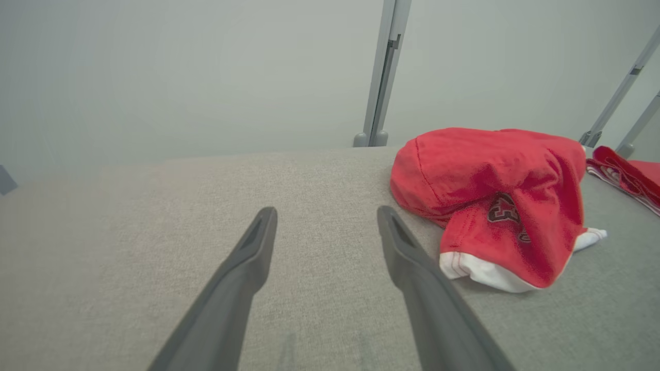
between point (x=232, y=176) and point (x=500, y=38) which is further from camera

point (x=500, y=38)

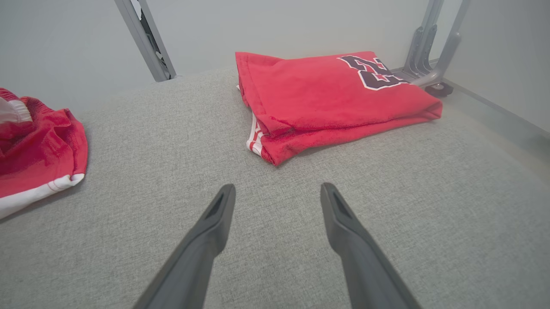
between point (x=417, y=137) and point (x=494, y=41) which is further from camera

point (x=494, y=41)

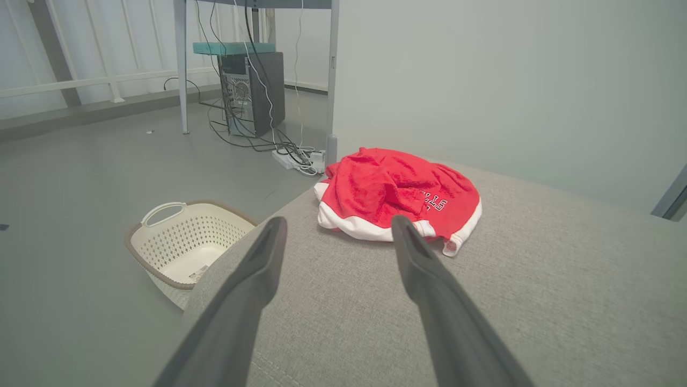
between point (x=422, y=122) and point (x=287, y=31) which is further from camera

point (x=287, y=31)

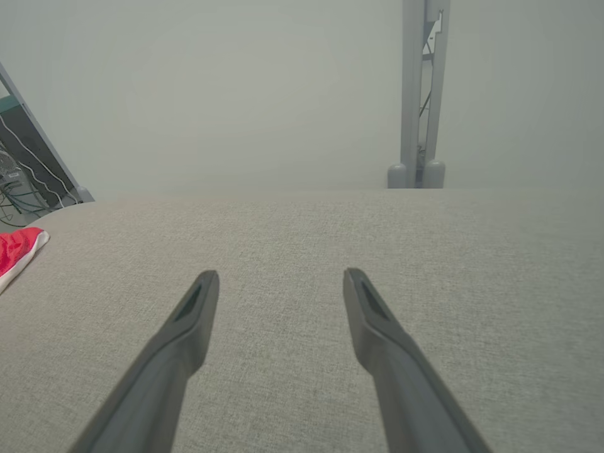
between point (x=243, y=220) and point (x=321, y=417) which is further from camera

point (x=243, y=220)

